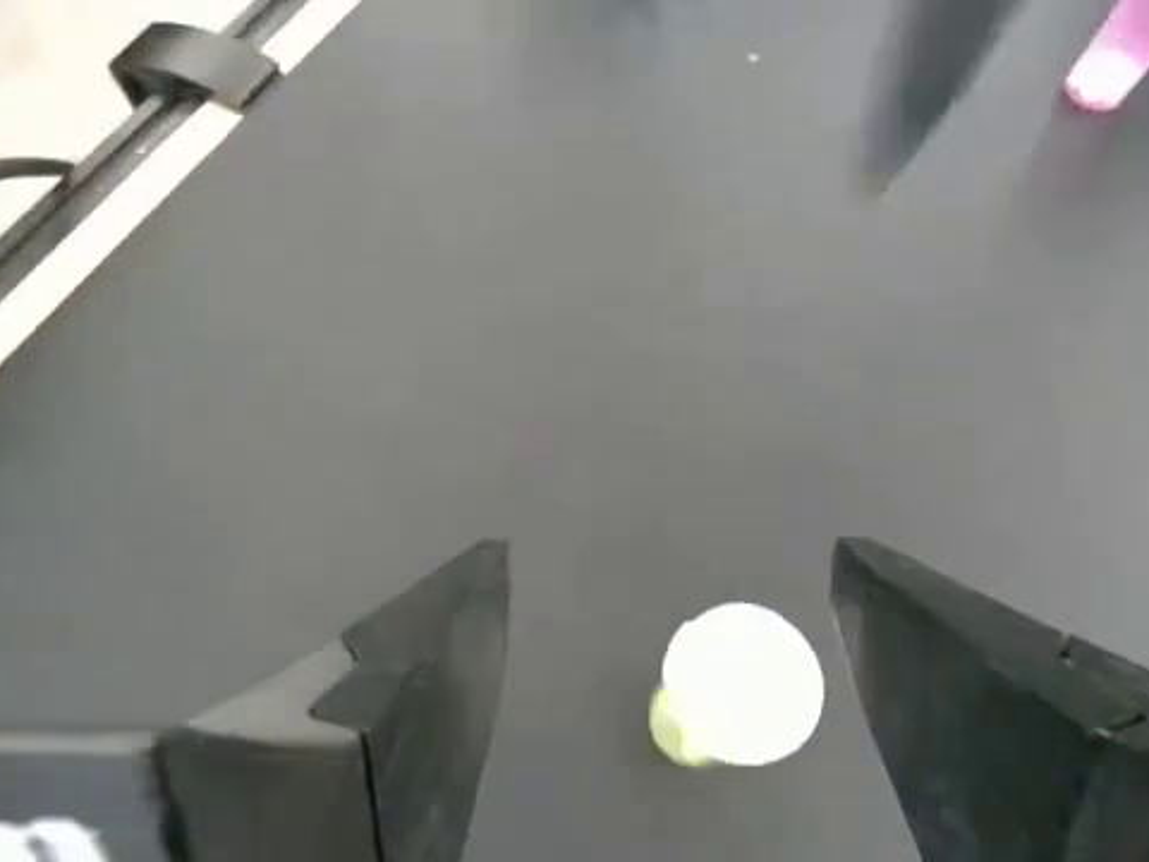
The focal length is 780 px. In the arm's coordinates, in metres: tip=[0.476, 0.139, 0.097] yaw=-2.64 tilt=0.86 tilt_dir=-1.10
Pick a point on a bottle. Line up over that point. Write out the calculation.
Bottle: at (1095, 87)
Going straight down, the gripper lands at: (624, 694)
Offset right in the picture ≈ 0.181 m
Offset up in the picture ≈ 0.220 m
Picture right, in the arm's axes = (cos(yaw), sin(yaw)) = (cos(-2.64), sin(-2.64)) = (-0.877, -0.481)
Picture up, in the arm's axes = (-sin(yaw), cos(yaw)) = (0.481, -0.877)
Move = offset right × picture right + offset up × picture up = 0.181 × (-0.877, -0.481) + 0.220 × (0.481, -0.877) = (-0.053, -0.280) m
Target = tip + move = (0.476, 0.139) + (-0.053, -0.280) = (0.423, -0.141) m
Distance to move = √((-0.053)² + (-0.280)²) = 0.285 m
Lined up before the move (within 0.02 m)? 0.285 ≥ 0.02, so no
